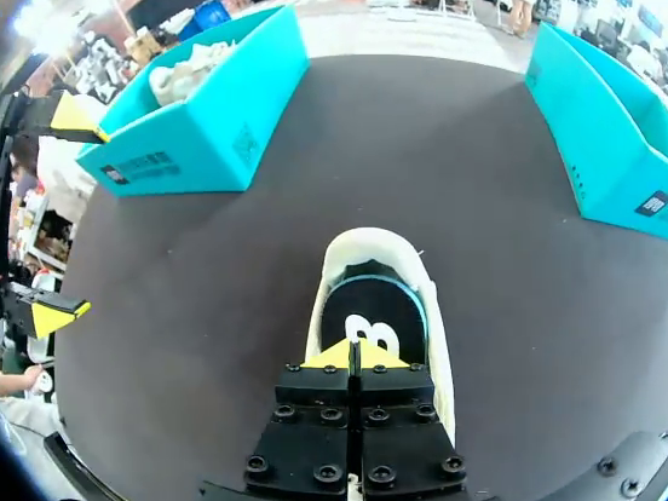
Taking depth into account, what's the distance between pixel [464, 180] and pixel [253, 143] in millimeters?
248

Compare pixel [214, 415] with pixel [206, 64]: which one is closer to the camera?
pixel [214, 415]

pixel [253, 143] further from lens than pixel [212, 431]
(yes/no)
yes

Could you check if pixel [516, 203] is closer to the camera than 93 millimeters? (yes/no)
no

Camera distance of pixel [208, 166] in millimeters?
252

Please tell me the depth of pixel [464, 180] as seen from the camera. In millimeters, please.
242

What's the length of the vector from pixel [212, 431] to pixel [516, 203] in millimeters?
408

